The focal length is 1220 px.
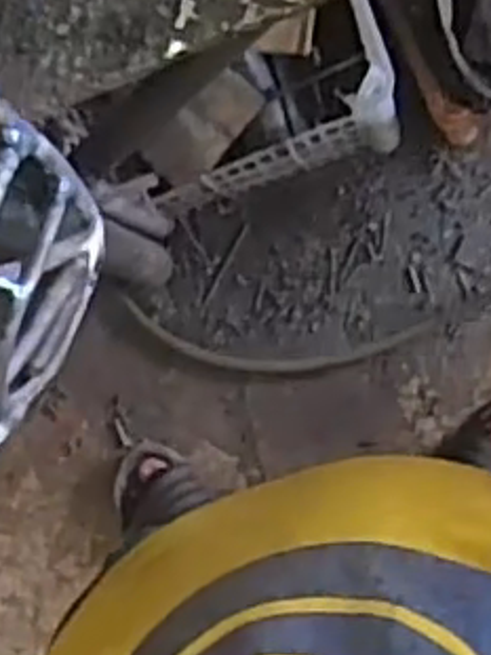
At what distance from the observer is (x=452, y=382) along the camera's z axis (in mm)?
1290

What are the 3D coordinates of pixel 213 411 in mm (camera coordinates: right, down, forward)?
(-34, 93, 1337)

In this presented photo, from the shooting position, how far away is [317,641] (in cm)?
29.9

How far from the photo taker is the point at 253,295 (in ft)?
4.321

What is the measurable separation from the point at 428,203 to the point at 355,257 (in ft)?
0.316

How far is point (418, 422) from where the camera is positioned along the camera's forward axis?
129.2 centimetres

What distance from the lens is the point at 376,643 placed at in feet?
0.966

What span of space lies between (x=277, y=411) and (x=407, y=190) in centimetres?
27.5

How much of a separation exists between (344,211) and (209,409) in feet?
0.856

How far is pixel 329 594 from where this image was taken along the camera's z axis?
1.035 feet

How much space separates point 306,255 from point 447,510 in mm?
968

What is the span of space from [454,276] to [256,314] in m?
0.216

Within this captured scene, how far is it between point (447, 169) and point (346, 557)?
3.226 feet

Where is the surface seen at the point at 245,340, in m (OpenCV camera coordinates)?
(0.001, 0.015, 1.320)

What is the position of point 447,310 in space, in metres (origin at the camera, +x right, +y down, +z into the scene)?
(0.215, -0.017, 1.283)

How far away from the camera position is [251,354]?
4.333ft

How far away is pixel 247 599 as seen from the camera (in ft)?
1.052

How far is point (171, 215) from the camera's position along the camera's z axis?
4.276ft
